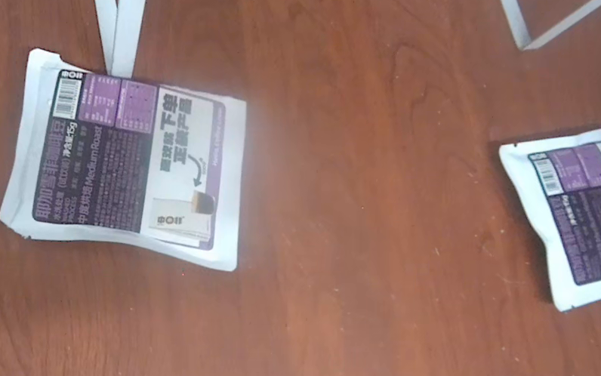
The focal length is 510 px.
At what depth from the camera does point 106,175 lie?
0.795ft

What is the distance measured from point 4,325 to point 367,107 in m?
0.243

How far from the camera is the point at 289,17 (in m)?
0.335

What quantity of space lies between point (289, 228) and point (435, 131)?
4.74 inches

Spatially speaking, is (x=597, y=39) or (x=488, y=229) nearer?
(x=488, y=229)

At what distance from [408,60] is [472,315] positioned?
6.08 inches

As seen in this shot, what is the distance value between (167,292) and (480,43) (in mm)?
271

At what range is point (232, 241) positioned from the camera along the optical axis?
0.266 metres

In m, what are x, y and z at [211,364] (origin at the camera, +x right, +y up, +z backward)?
(-0.047, -0.085, -0.255)

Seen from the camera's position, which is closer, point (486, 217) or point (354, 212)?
point (354, 212)

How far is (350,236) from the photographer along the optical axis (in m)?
0.310

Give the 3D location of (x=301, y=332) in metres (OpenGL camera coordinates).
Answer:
(-0.002, -0.074, -0.281)

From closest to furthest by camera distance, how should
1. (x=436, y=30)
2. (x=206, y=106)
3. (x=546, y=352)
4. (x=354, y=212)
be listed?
(x=206, y=106) → (x=354, y=212) → (x=546, y=352) → (x=436, y=30)

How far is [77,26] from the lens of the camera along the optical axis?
272 mm

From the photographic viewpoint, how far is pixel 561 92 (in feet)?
1.352

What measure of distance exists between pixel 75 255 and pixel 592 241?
1.026ft

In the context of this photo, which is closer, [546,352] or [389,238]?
[389,238]

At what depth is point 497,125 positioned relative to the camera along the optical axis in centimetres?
38.0

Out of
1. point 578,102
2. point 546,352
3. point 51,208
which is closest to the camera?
point 51,208

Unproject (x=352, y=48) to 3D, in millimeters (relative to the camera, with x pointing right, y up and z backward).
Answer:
(28, 83, -349)

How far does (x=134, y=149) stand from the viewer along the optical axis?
25.1 centimetres

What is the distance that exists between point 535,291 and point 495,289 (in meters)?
0.028

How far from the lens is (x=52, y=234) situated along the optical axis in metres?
0.227
